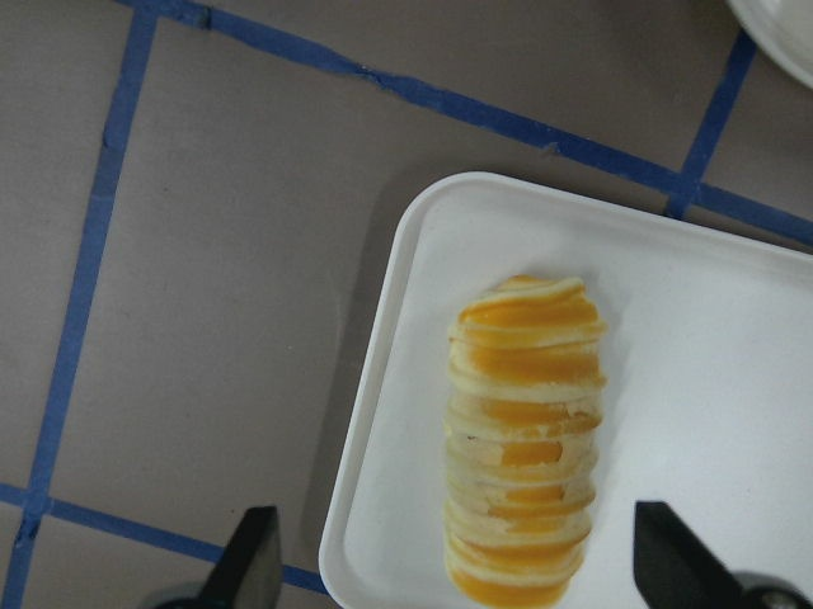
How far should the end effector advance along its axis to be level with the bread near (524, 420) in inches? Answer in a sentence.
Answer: The axial distance from the jaws to the bread near (524, 420) is 2.7 in.
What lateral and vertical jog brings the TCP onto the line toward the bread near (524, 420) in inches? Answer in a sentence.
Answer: Aiming the tool tip at the bread near (524, 420) without moving forward requires 1.3 in to the right and 0.2 in up.
